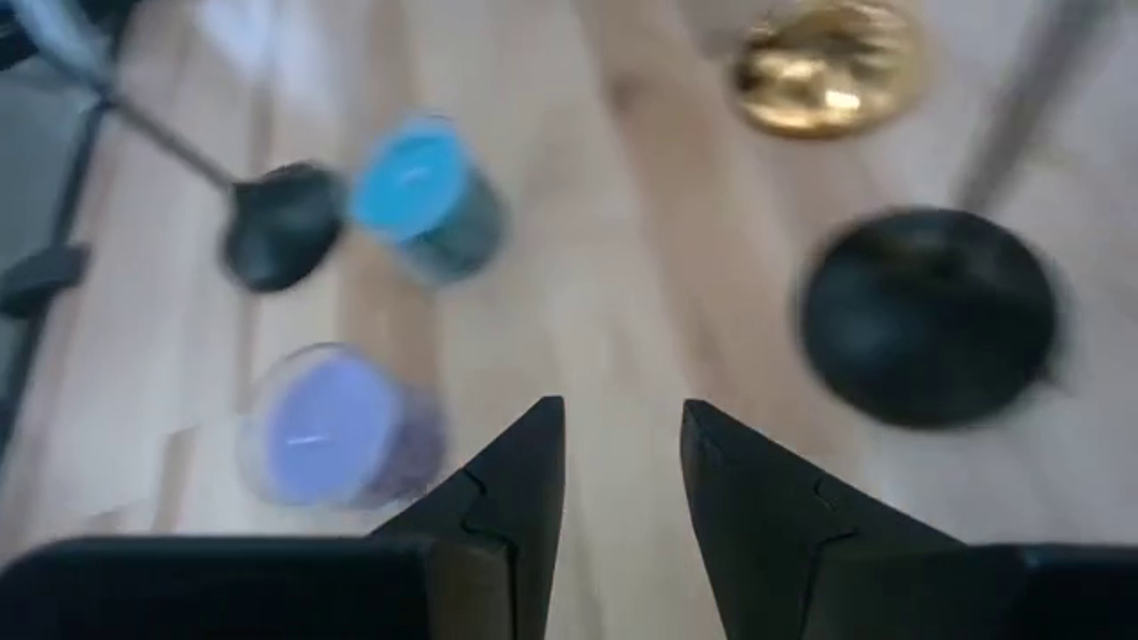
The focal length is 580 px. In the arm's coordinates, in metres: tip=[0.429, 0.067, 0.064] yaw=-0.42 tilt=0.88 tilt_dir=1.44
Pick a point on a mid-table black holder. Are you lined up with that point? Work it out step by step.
Mid-table black holder: at (925, 319)
Where the gripper would land if it went straight down: (688, 490)
Gap right in the picture: about 0.069 m
Gap up in the picture: about 0.037 m
Picture right, in the arm's axes = (cos(yaw), sin(yaw)) = (cos(-0.42), sin(-0.42)) = (0.913, -0.408)
Picture up, in the arm's axes = (-sin(yaw), cos(yaw)) = (0.408, 0.913)
Move = gap right * picture right + gap up * picture up = 0.069 * (0.913, -0.408) + 0.037 * (0.408, 0.913) = (0.078, 0.006) m
Goal = tip + move = (0.429, 0.067) + (0.078, 0.006) = (0.507, 0.073) m
Distance to move = sqrt(0.078^2 + 0.006^2) = 0.078 m
Lined up (within 0.02 m)? 0.078 >= 0.02, so no
